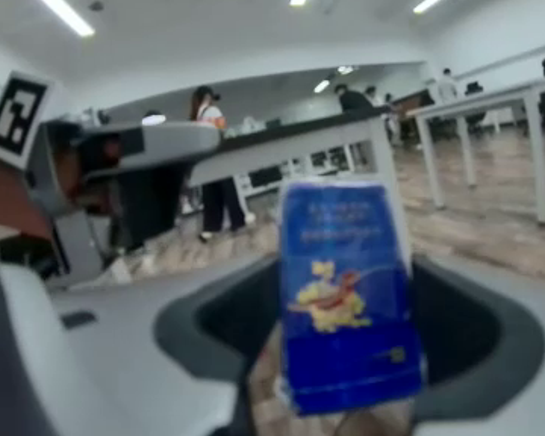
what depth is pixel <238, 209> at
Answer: 2.55 metres.
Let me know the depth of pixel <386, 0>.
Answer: 2.81 metres.
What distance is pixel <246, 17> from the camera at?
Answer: 3.21 metres.
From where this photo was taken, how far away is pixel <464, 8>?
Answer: 2.18 metres.
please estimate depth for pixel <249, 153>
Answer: 0.46 metres.
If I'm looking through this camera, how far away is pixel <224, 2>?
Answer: 3.02 metres.
